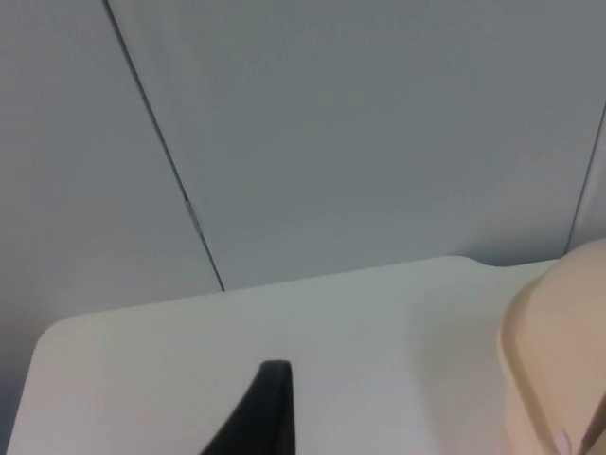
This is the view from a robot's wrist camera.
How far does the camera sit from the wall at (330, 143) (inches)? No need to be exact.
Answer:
21 in
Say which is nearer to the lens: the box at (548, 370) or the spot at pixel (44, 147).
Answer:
the box at (548, 370)
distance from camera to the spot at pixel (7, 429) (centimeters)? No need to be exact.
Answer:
85 cm
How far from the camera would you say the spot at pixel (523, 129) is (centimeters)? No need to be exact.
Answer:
54 cm
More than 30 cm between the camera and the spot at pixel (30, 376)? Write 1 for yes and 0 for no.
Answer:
1
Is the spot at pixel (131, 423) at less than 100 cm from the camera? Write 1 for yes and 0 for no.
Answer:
1
